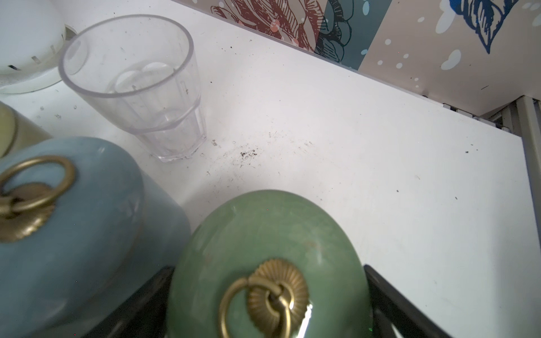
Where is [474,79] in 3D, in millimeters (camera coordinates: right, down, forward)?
(306, -119, 280)

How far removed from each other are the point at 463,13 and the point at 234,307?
1.255ft

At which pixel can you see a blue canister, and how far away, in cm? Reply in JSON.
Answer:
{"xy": [73, 219], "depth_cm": 7.4}

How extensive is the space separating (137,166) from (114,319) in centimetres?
6.0

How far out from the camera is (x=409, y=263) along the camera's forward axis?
161 mm

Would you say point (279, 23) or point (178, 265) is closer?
point (178, 265)

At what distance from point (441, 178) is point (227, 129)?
0.768 ft

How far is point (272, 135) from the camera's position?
0.214 meters

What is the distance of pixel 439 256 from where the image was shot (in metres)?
0.165

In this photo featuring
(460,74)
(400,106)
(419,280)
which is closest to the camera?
(419,280)

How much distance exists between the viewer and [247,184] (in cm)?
18.5

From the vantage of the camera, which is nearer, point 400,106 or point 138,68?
point 138,68

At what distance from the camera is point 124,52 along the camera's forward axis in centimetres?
15.5

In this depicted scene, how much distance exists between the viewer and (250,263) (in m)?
0.068

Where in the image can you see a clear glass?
(132, 88)

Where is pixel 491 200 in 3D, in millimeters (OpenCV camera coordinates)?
(227, 33, 192)

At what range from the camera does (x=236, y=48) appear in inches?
11.01

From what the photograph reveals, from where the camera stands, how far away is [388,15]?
0.892ft

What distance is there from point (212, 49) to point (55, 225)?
0.272 m
